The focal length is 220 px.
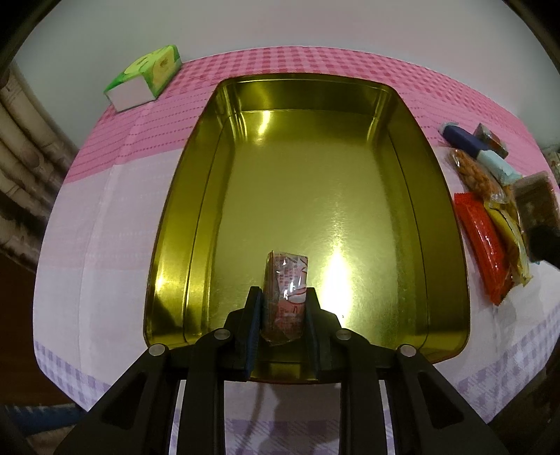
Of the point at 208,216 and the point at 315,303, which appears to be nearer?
the point at 315,303

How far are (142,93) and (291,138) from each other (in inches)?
10.59

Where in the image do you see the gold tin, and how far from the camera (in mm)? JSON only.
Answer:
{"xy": [452, 273], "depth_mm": 101}

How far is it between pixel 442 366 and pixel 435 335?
0.036 meters

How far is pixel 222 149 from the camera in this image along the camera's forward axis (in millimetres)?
181

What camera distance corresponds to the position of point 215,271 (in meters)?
0.144

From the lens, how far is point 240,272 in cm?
14.4

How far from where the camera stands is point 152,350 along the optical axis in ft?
0.209

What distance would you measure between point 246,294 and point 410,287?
11.7 centimetres

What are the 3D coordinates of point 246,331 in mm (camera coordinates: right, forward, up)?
(-14, 82, -39)

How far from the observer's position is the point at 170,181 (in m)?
0.180

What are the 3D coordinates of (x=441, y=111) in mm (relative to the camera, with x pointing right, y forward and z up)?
(247, 218, 194)

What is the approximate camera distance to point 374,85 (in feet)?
0.519

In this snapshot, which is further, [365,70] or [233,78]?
[365,70]

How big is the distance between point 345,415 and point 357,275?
10.3 cm

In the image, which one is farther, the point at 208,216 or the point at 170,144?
the point at 170,144

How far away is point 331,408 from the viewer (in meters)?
0.106

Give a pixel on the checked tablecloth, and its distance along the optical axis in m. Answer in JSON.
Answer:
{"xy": [105, 217], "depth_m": 0.170}

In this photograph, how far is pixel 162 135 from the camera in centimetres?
20.8
